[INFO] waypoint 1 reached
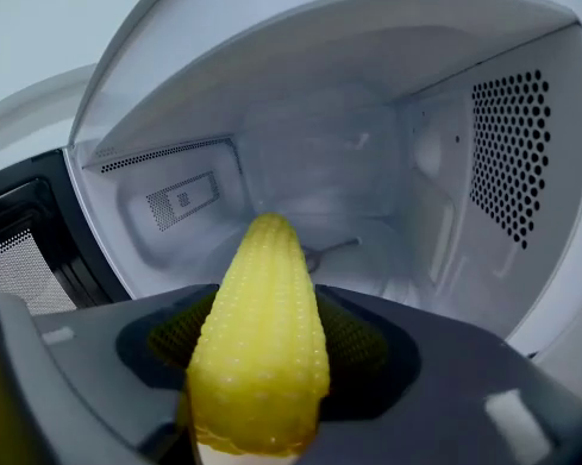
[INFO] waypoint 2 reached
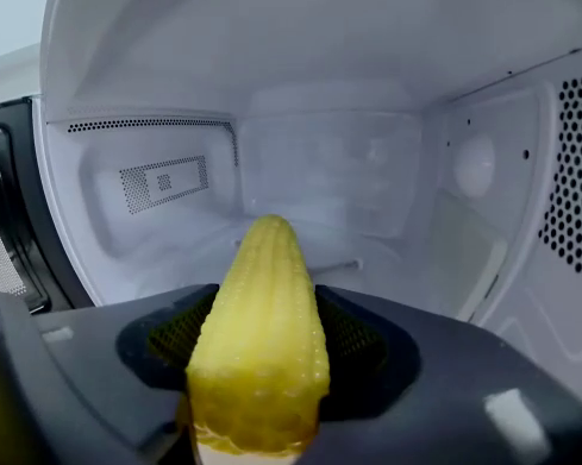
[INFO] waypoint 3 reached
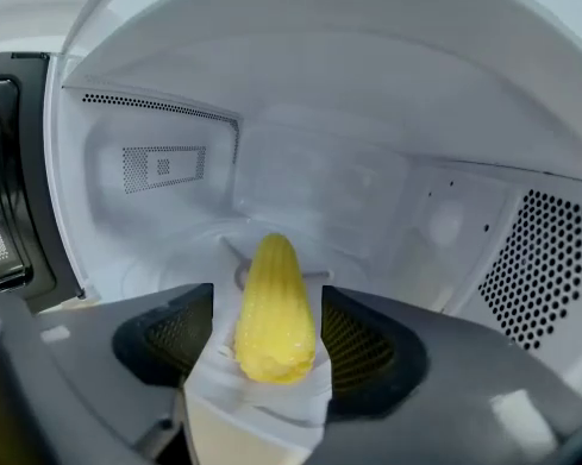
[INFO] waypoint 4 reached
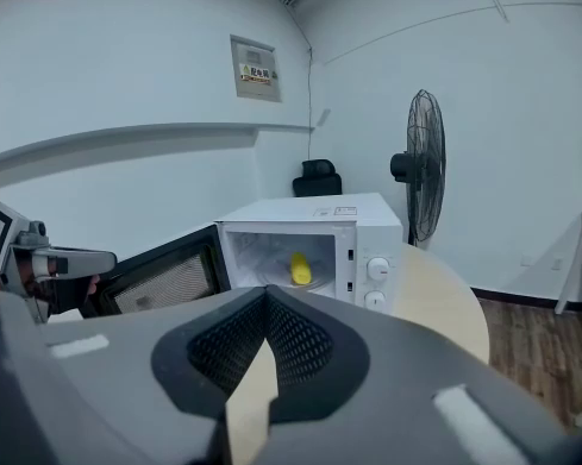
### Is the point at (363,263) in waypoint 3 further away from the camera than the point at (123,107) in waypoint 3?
yes

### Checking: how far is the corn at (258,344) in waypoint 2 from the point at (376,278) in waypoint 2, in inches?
6.4 inches

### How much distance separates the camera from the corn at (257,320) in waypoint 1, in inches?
2.9 inches

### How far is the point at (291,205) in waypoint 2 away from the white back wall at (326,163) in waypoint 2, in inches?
3.9 inches

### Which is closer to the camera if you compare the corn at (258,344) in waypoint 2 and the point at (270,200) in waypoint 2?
the corn at (258,344) in waypoint 2

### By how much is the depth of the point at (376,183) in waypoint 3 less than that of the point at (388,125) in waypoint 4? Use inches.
38.2 inches

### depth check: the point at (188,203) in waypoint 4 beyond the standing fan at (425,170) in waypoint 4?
yes

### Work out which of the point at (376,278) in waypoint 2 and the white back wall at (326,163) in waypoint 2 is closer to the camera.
the point at (376,278) in waypoint 2

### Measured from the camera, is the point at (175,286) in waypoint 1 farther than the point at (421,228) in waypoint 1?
yes

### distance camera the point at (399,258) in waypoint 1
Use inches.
7.9 inches

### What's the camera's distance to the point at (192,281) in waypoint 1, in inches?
8.9 inches

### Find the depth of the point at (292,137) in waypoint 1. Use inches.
10.9 inches

